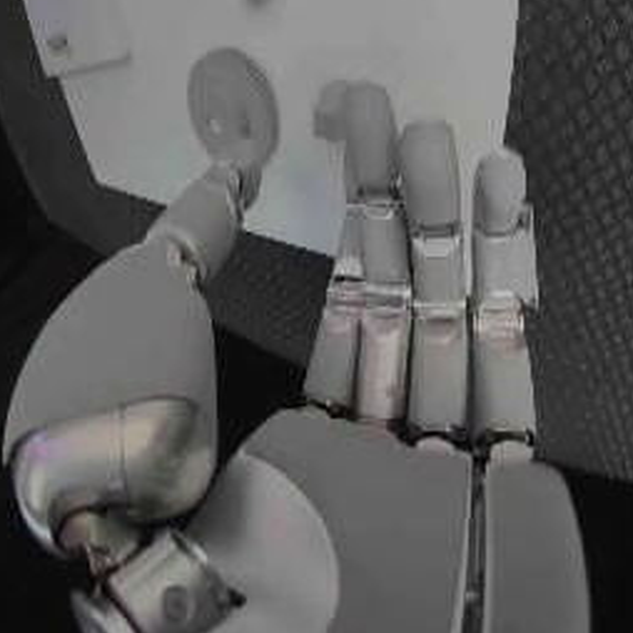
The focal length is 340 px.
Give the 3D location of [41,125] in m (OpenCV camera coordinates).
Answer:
(-0.367, -0.183, 0.321)

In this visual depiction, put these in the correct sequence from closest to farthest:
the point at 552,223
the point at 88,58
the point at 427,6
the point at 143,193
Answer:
the point at 427,6
the point at 552,223
the point at 88,58
the point at 143,193

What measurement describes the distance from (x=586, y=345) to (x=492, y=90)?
142mm

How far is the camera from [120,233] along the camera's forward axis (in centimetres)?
36.2

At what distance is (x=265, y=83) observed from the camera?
0.154 meters

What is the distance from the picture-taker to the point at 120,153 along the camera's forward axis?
0.261m

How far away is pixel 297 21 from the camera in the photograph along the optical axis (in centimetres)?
13.0

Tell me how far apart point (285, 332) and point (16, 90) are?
462 mm

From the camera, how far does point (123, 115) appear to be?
0.745 feet

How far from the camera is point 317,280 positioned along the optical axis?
0.243 metres

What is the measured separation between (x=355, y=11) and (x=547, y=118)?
0.301 feet

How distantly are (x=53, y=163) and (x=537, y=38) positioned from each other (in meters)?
0.536

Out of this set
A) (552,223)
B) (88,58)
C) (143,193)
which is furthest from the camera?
(143,193)

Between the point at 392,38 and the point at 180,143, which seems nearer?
the point at 392,38

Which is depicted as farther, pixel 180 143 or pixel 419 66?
pixel 180 143

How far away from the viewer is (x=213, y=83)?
0.509 ft

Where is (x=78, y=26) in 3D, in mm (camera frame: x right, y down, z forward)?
(-179, -164, 170)

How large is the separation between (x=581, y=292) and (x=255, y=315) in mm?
257

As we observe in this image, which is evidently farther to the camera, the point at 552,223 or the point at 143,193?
the point at 143,193

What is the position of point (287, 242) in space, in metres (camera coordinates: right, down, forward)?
(-0.019, -0.040, 0.226)

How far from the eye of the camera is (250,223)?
0.231 metres

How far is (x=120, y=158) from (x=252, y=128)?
0.185 meters

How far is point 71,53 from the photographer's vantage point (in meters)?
0.191
